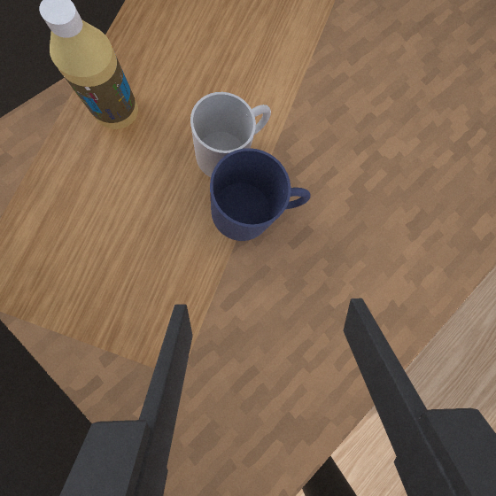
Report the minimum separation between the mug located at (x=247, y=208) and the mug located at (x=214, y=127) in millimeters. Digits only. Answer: 7
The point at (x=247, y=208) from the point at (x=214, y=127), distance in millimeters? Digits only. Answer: 123
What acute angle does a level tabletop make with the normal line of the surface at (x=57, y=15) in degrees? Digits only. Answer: 90
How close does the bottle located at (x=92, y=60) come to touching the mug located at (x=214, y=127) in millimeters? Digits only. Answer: 94
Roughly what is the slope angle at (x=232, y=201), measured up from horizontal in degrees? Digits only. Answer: 0
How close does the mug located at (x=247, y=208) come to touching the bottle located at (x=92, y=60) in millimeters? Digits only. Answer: 156
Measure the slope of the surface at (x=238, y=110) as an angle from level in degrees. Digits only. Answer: 90
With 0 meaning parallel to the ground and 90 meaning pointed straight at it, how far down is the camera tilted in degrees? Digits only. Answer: 80
